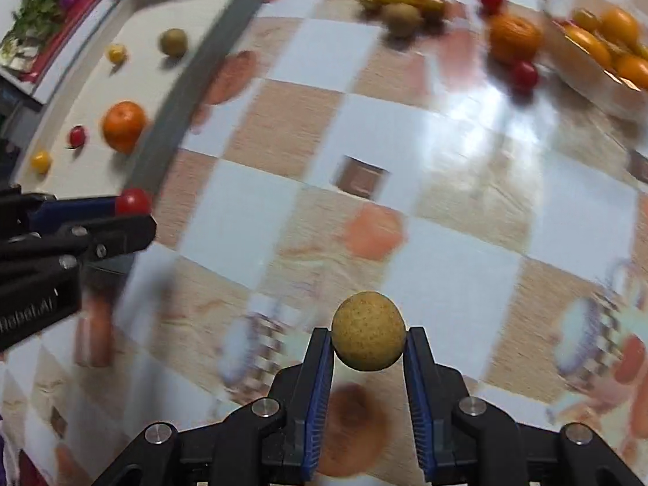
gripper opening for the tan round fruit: 1.0 inches
